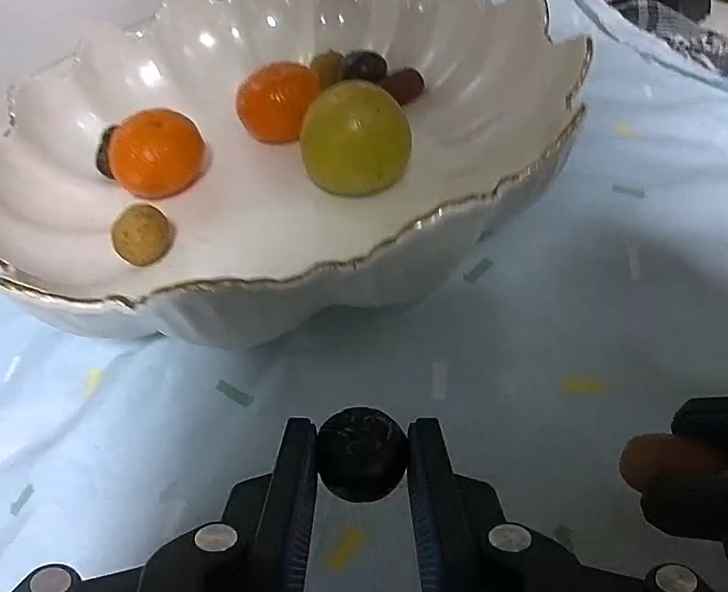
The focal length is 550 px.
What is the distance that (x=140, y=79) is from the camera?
11.72 inches

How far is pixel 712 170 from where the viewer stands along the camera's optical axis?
0.240 metres

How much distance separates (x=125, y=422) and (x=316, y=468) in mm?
97

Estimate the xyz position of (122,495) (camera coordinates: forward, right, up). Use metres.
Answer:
(0.163, -0.080, -0.067)

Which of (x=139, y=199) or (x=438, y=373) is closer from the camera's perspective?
(x=438, y=373)

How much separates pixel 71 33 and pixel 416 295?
283 millimetres

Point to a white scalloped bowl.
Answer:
[458, 242]

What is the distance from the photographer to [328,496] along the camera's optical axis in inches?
6.33

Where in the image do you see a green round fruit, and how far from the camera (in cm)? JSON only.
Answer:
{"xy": [357, 139], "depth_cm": 21.8}

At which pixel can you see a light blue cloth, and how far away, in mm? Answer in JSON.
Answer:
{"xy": [637, 269], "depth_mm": 204}

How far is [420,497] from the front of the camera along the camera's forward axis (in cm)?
9.9

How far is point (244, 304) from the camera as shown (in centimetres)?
13.7

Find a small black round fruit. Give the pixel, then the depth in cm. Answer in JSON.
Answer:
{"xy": [364, 463], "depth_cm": 11.7}

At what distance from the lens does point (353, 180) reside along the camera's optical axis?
0.227m

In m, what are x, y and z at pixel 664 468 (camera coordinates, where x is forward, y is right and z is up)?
(0.113, 0.072, -0.041)

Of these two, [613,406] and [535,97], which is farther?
[535,97]

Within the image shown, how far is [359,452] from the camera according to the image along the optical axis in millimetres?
118

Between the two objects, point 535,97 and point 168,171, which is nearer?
point 535,97

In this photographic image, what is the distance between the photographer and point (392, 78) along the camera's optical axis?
284 mm

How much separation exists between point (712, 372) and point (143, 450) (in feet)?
0.668

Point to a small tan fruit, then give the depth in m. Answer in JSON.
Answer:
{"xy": [142, 235], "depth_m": 0.219}

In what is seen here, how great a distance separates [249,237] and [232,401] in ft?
0.258
